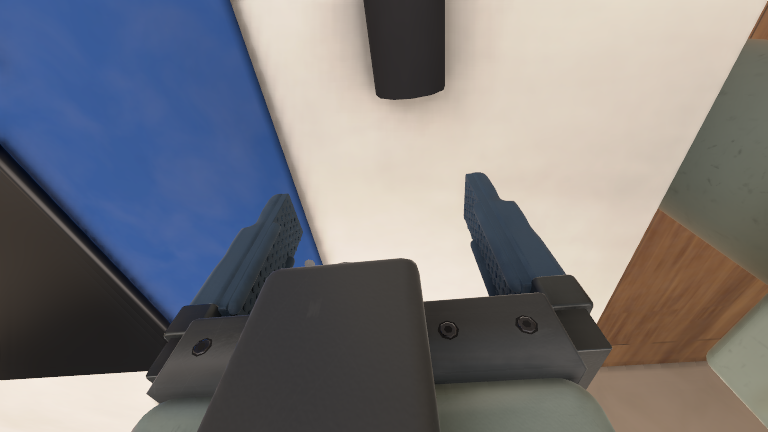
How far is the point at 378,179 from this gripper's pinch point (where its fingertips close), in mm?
82

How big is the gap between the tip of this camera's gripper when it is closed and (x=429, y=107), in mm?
92

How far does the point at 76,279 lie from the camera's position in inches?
10.87

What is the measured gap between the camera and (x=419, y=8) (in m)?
0.138

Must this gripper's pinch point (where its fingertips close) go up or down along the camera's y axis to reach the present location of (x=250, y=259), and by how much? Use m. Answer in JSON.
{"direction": "down", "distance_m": 0.024}

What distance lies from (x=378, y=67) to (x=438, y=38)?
1.39 inches

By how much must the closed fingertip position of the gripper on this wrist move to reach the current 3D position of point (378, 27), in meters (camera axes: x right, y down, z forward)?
(0.000, -0.093, -0.011)

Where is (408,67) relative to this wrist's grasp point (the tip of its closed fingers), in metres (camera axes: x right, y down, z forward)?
(0.016, -0.074, -0.006)

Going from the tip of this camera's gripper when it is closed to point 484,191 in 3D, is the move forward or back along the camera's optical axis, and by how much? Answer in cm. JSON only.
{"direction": "back", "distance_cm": 2.9}

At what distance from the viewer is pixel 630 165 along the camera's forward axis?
0.748 ft

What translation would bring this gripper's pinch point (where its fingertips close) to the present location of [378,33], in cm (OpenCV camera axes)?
(0.0, -9.1, -0.9)

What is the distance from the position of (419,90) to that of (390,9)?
0.041 m

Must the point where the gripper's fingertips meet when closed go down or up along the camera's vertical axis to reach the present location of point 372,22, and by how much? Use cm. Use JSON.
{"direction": "up", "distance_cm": 9.6}

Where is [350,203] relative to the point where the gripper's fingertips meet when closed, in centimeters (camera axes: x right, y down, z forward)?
(-2.7, -0.5, 9.2)

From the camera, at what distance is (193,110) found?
7.64 inches

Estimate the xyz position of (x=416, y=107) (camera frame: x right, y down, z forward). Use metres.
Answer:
(0.023, -0.078, 0.202)

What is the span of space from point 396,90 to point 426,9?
40 millimetres

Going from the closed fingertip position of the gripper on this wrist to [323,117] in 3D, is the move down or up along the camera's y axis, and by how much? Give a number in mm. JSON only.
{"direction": "up", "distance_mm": 66}

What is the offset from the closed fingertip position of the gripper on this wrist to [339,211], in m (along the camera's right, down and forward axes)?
(-0.037, 0.002, 0.097)

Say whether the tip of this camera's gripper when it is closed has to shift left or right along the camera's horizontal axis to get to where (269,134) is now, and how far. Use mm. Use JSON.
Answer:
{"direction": "left", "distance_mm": 80}
